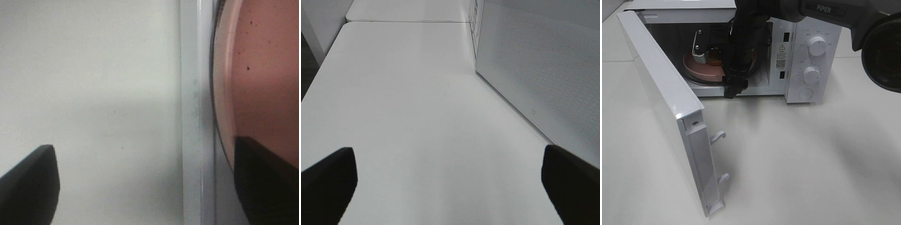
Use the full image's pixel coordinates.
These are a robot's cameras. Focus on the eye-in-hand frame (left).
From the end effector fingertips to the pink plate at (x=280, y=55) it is 0.095m.
